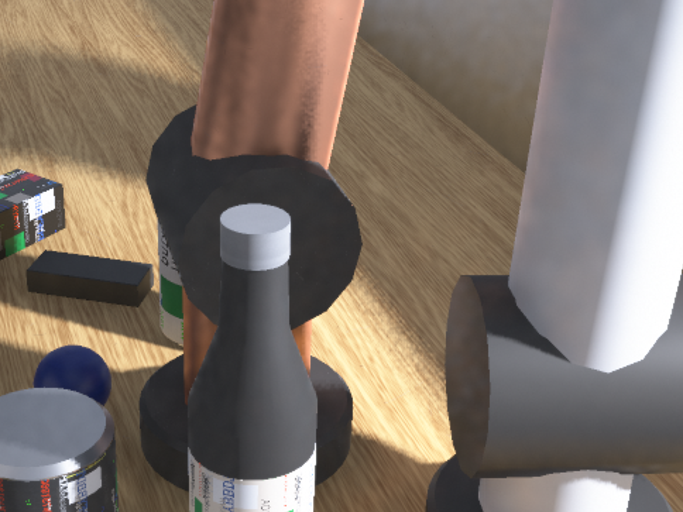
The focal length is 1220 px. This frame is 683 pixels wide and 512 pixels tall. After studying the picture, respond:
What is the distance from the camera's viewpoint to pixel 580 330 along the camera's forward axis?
570 millimetres

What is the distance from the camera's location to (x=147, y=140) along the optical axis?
1197 millimetres

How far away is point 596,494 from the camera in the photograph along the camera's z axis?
62.1 cm

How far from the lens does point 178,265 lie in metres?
0.635

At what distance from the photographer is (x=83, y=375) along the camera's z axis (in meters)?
0.750

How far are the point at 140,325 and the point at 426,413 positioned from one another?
225 mm

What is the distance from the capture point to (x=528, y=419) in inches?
22.80

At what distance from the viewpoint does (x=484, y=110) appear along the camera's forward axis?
1228 mm

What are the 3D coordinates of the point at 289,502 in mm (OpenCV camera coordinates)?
(-24, 114, 562)

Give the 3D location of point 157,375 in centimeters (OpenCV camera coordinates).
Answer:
(-11.6, 7.5, 76.4)

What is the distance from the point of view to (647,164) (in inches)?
20.53

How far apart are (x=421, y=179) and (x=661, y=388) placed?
1.900 feet

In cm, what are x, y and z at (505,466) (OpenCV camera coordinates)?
(8.0, 10.2, 59.5)

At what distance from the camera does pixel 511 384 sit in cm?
57.4

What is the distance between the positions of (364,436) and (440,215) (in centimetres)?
34.2
